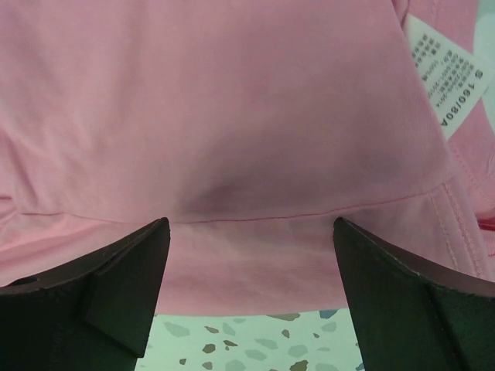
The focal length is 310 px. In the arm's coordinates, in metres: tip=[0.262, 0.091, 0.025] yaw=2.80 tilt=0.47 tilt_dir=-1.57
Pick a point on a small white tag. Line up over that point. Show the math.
Small white tag: at (456, 79)
Going straight down, the gripper lands at: (254, 216)
Gap right in the picture ≈ 0.081 m
Gap up in the picture ≈ 0.069 m
Picture right, in the arm's axes = (cos(yaw), sin(yaw)) = (cos(2.80), sin(2.80)) = (-0.942, 0.335)
Picture up, in the arm's axes = (-sin(yaw), cos(yaw)) = (-0.335, -0.942)
Move = gap right * picture right + gap up * picture up = 0.081 * (-0.942, 0.335) + 0.069 * (-0.335, -0.942) = (-0.099, -0.038) m
New position = tip + move = (0.262, 0.091) + (-0.099, -0.038) = (0.163, 0.053) m
Length of the move = sqrt((-0.099)^2 + (-0.038)^2) = 0.106 m
Lined up before the move (within 0.02 m)? 0.106 >= 0.02, so no
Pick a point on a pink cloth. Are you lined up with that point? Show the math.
Pink cloth: at (251, 123)
Going straight down, the gripper lands at: (254, 216)
Gap right in the picture ≈ -0.001 m
Gap up in the picture ≈ 0.048 m
Picture right, in the arm's axes = (cos(yaw), sin(yaw)) = (cos(2.80), sin(2.80)) = (-0.942, 0.335)
Picture up, in the arm's axes = (-sin(yaw), cos(yaw)) = (-0.335, -0.942)
Move = gap right * picture right + gap up * picture up = -0.001 * (-0.942, 0.335) + 0.048 * (-0.335, -0.942) = (-0.015, -0.046) m
New position = tip + move = (0.262, 0.091) + (-0.015, -0.046) = (0.247, 0.045) m
Length of the move = sqrt((-0.015)^2 + (-0.046)^2) = 0.048 m
Lined up (within 0.02 m)? 0.048 >= 0.02, so no
